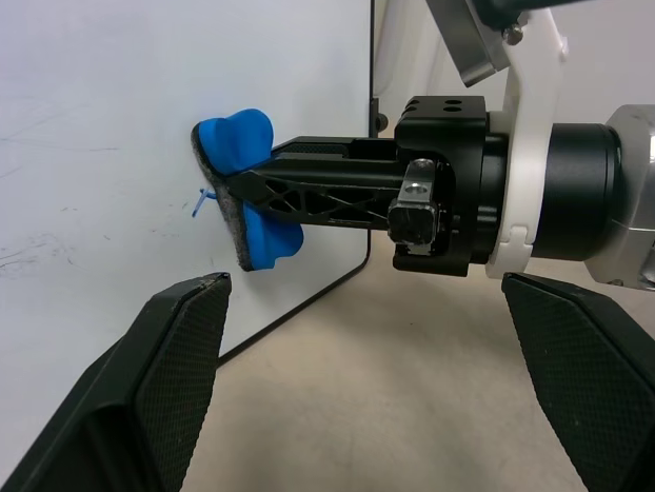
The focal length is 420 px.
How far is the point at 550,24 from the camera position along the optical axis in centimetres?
10.4

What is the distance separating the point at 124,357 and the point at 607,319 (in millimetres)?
81

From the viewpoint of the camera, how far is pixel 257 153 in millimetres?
173

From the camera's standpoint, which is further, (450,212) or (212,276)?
(450,212)

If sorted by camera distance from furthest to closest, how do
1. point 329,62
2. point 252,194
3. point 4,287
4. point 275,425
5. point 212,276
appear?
point 329,62, point 275,425, point 252,194, point 4,287, point 212,276

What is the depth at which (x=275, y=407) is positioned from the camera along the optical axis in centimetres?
20.2

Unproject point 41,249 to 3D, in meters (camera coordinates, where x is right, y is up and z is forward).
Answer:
(-0.096, -0.001, 0.137)

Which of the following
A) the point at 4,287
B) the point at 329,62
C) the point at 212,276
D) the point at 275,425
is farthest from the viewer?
the point at 329,62

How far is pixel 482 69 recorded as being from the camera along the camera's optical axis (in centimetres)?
12.1

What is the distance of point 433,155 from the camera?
0.441 ft

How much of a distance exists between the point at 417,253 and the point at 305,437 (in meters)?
0.104

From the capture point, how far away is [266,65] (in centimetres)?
19.6

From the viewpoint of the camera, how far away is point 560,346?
3.13 inches

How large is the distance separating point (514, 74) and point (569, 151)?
1.39 inches

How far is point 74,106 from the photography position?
13.5cm

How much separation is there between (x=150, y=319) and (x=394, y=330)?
20.6 cm

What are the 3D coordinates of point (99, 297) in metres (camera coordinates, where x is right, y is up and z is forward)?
(-0.086, -0.020, 0.155)

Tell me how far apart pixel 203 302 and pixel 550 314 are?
0.071 m

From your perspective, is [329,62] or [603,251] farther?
[329,62]

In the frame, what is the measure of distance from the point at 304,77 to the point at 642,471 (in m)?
0.207

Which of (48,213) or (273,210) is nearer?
(48,213)

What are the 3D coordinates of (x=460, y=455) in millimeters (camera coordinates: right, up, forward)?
(62, -98, 191)

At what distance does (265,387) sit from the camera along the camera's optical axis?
0.695 feet
